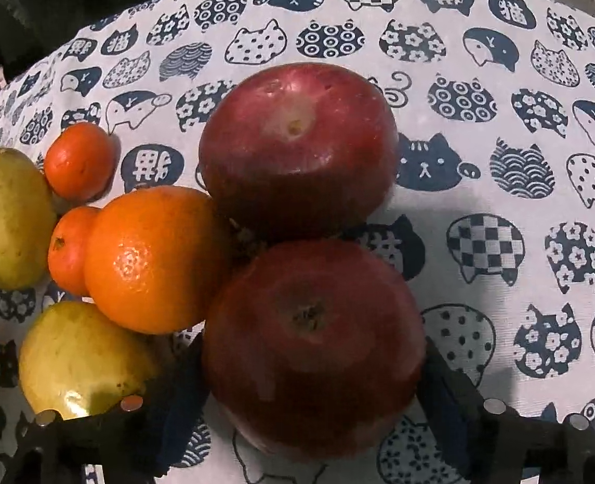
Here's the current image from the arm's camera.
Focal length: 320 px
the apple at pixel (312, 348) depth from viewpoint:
7.3 cm
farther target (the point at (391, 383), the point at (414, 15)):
the point at (414, 15)
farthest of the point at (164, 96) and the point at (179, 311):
the point at (164, 96)
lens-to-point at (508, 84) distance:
14.5 cm
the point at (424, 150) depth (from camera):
14.6 cm
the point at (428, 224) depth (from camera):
13.5 cm
